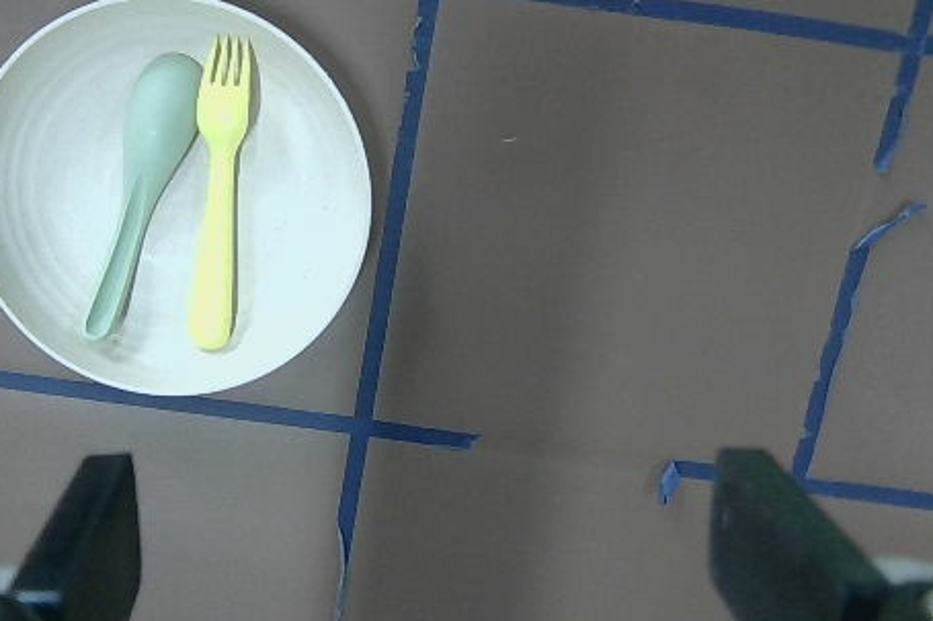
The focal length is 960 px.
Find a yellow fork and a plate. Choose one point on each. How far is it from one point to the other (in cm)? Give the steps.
Yellow fork: at (228, 70), depth ≈ 46.1 cm
Plate: at (42, 158), depth ≈ 48.1 cm
Difference in the image plane ≈ 10.4 cm
Depth difference = 48.1 - 46.1 = 2.0 cm
Distance = √(difference in the image plane² + depth difference²) = √(10.4² + 2.0²) = 10.6 cm
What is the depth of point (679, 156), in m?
0.482
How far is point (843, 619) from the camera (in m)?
0.107
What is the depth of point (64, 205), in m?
0.491
